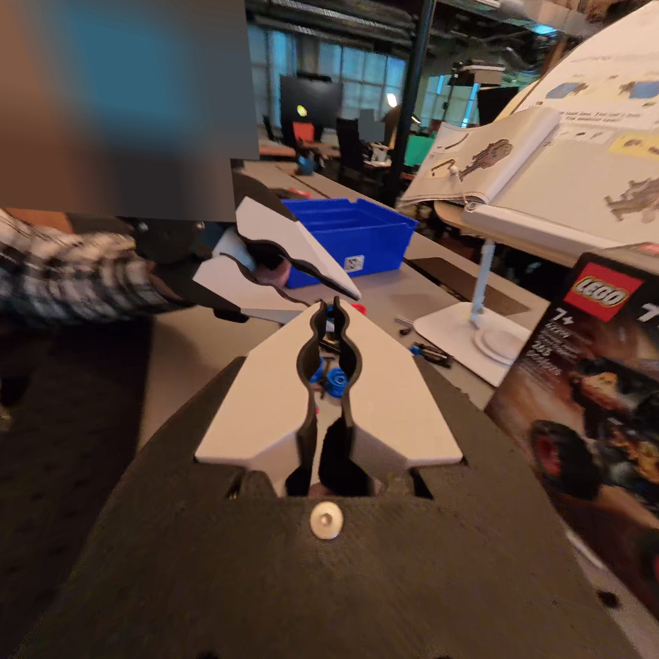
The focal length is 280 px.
[request] between the spot at pixel (449, 231) and the spot at pixel (9, 650) which is further from camera
[a] the spot at pixel (449, 231) [b] the spot at pixel (9, 650)
[reply] a
[request] Would you say the spot at pixel (487, 8) or the spot at pixel (657, 98) is farther from the camera?
[a] the spot at pixel (657, 98) [b] the spot at pixel (487, 8)
[reply] b
[request] Which one is deeper in the image, the spot at pixel (376, 478) or the spot at pixel (590, 530)?
[a] the spot at pixel (376, 478) [b] the spot at pixel (590, 530)
[reply] b
[request] distance from camera to the spot at pixel (494, 147)?
[a] 170 millimeters [b] 343 millimeters
[reply] b
